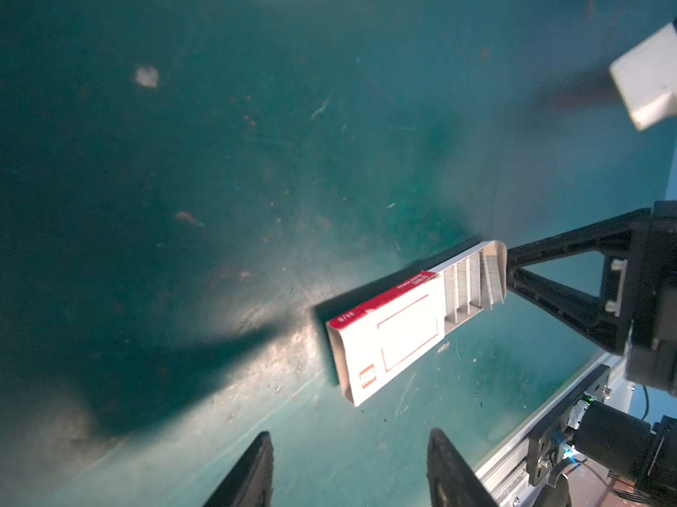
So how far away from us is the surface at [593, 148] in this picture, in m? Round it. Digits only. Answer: 0.25
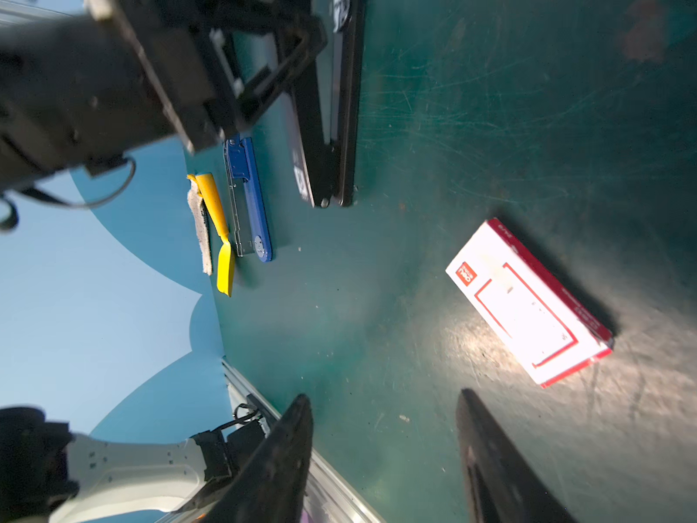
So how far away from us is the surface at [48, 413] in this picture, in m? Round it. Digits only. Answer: 0.66
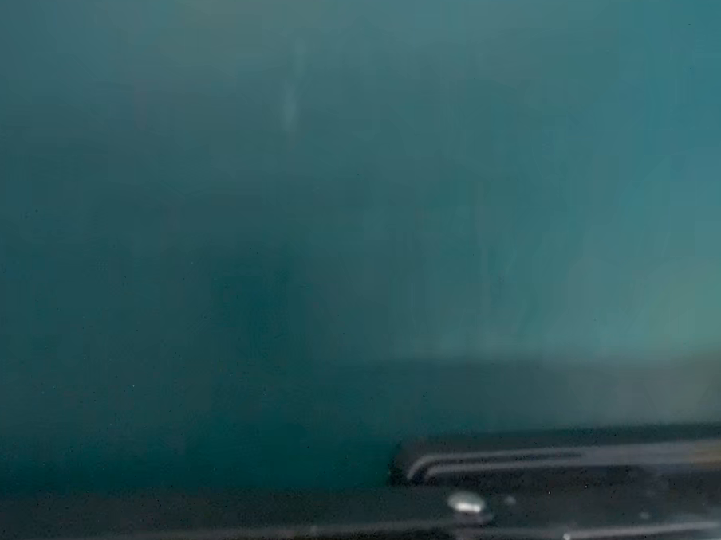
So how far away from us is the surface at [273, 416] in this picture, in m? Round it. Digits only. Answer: 0.10
